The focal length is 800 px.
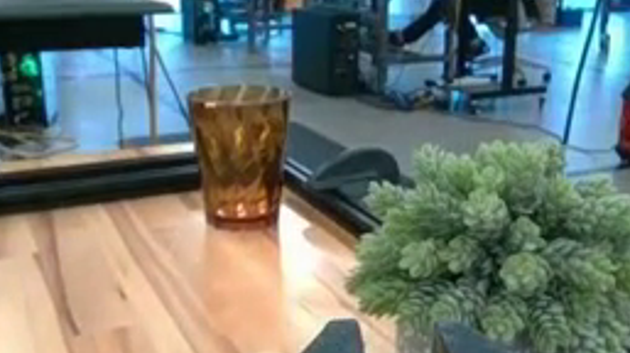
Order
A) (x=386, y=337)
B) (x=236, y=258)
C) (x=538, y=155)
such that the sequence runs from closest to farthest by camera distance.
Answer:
(x=538, y=155)
(x=386, y=337)
(x=236, y=258)

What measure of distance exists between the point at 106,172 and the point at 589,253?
551 millimetres

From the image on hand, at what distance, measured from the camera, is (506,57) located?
4548 mm

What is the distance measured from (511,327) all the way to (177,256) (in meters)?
0.339

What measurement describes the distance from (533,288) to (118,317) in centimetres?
29.5

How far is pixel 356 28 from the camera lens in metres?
4.925

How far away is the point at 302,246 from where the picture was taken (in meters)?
0.666

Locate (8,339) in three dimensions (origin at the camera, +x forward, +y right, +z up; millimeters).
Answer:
(508, -197, -105)

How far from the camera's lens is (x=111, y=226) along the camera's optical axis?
2.326ft

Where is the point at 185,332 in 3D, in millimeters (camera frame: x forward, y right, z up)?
(521, -85, -103)

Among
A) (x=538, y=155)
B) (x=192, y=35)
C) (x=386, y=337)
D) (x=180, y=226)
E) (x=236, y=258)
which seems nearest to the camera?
(x=538, y=155)

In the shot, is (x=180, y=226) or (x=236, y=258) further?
(x=180, y=226)

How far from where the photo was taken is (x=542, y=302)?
1.234 ft

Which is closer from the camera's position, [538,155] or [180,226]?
[538,155]

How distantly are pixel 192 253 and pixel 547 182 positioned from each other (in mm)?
337

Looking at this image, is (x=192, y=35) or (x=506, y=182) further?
(x=192, y=35)

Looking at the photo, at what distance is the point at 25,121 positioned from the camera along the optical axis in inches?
146.05

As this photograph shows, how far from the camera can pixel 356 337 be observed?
0.317ft

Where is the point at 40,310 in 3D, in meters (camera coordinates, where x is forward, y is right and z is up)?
(0.548, -0.190, -0.093)

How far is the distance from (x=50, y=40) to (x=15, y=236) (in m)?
0.525

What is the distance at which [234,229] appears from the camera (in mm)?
703

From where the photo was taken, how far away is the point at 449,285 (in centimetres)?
38.4

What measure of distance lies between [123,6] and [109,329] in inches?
28.79
